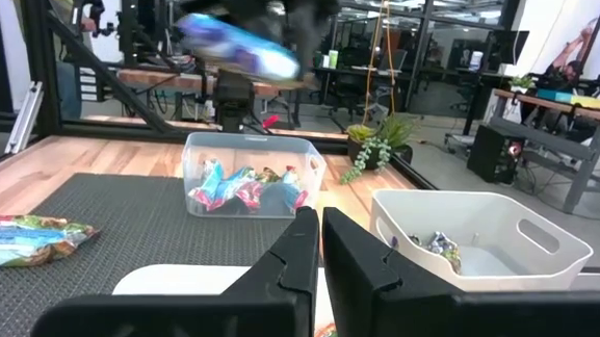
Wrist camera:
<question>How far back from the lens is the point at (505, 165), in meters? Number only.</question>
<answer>2.986</answer>
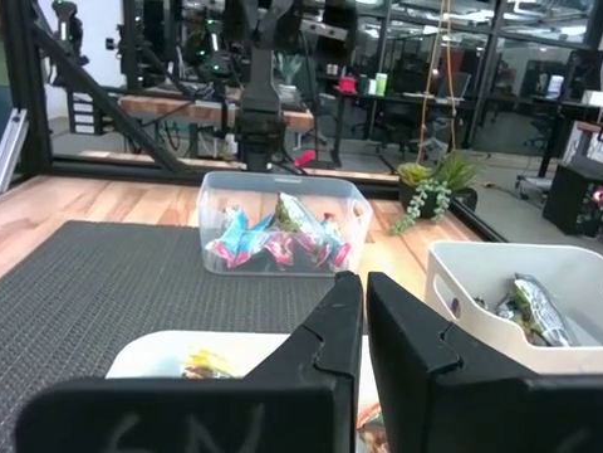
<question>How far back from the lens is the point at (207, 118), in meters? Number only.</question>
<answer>1.682</answer>
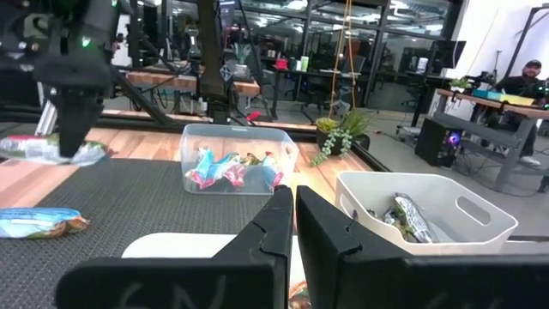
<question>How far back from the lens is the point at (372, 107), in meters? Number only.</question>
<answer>4.334</answer>
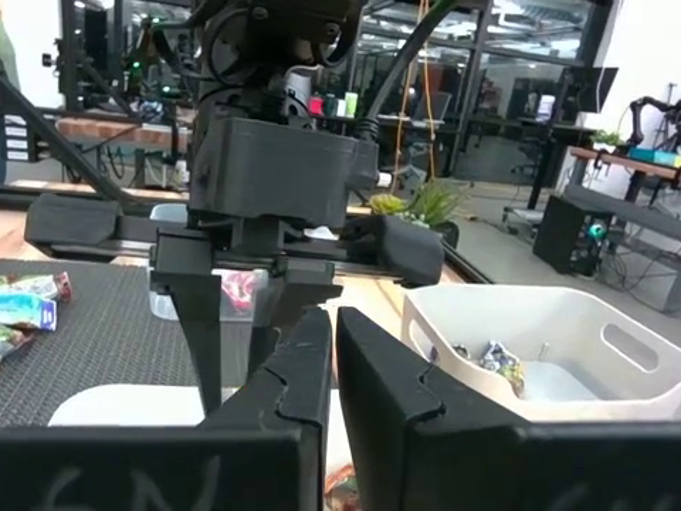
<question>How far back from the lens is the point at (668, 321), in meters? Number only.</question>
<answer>2.775</answer>
